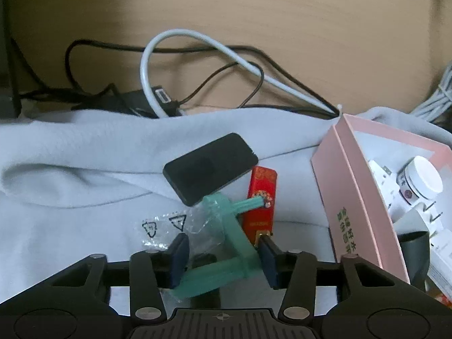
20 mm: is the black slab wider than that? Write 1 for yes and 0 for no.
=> 1
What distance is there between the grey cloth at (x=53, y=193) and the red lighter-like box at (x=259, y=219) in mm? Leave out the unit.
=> 167
